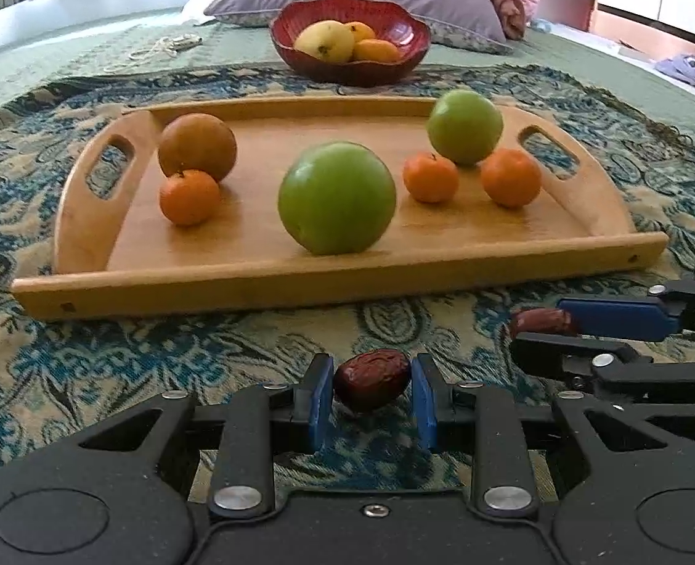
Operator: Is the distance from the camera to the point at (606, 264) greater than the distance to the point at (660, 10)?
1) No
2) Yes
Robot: 1
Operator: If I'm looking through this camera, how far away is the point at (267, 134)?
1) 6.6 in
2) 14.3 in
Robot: 2
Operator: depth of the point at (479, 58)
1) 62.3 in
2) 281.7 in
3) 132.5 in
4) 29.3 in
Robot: 4
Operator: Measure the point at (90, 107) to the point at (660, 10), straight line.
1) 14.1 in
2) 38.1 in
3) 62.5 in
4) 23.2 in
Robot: 3
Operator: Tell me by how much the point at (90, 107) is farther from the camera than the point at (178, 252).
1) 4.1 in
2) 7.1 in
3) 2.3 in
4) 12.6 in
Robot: 2
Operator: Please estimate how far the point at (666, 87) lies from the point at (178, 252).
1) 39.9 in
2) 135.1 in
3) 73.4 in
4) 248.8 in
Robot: 1
